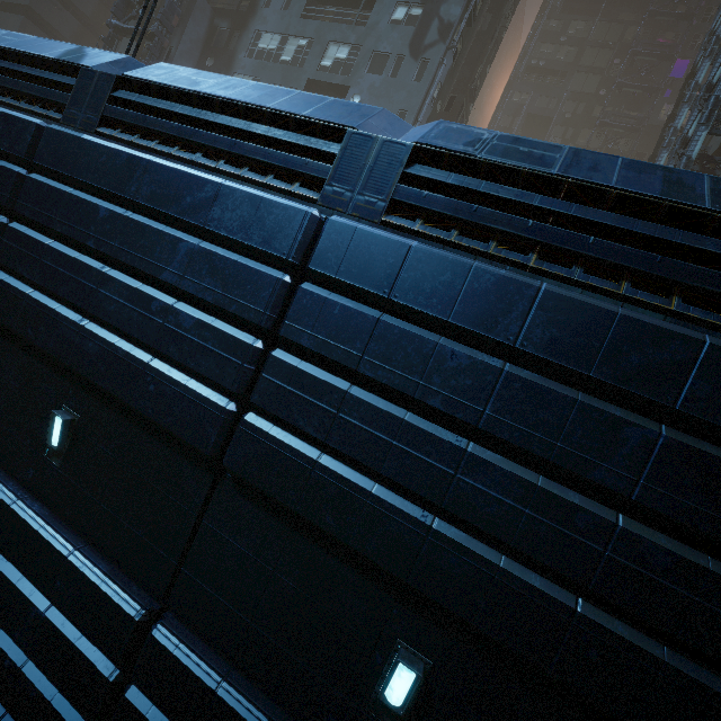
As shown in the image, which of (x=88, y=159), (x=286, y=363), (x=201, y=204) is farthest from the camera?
(x=88, y=159)

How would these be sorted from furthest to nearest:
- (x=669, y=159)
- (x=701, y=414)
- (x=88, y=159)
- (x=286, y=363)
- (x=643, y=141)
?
(x=643, y=141), (x=669, y=159), (x=88, y=159), (x=286, y=363), (x=701, y=414)

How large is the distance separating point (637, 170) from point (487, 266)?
2.37m

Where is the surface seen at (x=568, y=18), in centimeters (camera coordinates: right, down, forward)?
(2404, -3954, 4169)

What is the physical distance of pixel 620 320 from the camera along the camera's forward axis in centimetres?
357

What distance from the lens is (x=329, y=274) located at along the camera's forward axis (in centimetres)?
454

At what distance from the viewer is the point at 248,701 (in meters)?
4.46

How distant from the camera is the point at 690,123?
19.3m

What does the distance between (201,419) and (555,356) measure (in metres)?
4.44

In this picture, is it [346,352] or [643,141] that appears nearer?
[346,352]

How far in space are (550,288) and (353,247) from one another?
229 centimetres

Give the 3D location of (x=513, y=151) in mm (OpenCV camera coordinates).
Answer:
(2003, -2742, 4730)

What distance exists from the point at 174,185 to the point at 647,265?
249 inches

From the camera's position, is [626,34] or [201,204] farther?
[626,34]

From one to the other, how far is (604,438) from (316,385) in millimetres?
3114

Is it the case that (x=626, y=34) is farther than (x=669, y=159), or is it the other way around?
(x=626, y=34)

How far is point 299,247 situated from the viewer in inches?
186

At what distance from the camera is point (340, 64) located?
70.4 ft

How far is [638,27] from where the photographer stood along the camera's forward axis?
3953cm

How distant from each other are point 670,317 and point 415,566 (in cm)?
394

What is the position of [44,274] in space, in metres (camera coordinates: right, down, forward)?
(-5.35, -1.46, 6.11)

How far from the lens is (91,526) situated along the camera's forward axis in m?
5.59

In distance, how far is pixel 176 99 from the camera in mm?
6258
